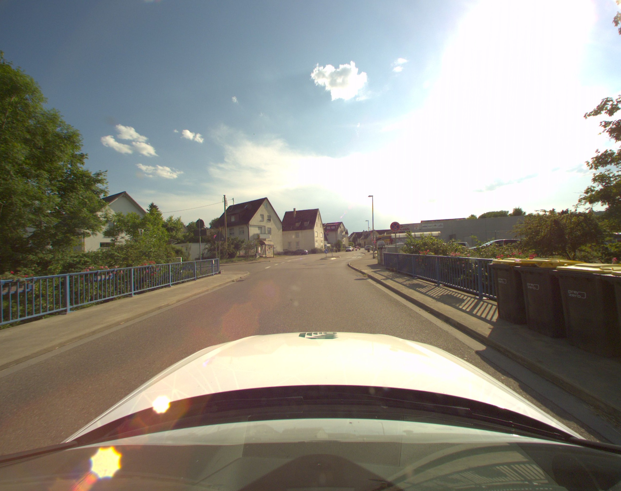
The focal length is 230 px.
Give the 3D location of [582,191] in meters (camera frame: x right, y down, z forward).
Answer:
(10.96, -2.13, 9.51)

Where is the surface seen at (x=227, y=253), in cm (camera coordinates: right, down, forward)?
(-1243, 136, 3304)

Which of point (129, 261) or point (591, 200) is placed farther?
point (129, 261)

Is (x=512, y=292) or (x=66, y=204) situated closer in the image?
(x=512, y=292)

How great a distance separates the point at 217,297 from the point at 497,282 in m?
7.48

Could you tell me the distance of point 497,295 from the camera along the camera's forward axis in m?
4.36

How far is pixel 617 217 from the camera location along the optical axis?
803 cm

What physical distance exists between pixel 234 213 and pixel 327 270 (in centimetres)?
3748

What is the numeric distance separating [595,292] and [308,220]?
6218 cm

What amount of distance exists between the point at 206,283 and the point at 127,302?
3.51 m

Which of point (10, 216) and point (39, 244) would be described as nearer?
point (10, 216)

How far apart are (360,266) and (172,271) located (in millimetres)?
11335

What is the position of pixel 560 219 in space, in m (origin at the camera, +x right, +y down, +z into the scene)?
(11.14, -1.11, 10.52)

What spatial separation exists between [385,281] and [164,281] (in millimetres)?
10398

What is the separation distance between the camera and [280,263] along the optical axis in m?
25.1

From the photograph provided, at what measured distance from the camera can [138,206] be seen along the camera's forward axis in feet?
109

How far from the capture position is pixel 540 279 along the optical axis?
347 centimetres

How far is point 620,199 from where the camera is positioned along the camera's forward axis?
28.6 ft

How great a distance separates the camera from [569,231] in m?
9.95

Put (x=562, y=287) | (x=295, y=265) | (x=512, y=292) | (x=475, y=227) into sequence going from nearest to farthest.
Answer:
(x=562, y=287) → (x=512, y=292) → (x=295, y=265) → (x=475, y=227)

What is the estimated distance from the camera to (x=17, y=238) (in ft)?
41.6

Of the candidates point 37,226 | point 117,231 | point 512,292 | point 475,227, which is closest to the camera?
point 512,292

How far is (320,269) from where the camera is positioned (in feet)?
52.2
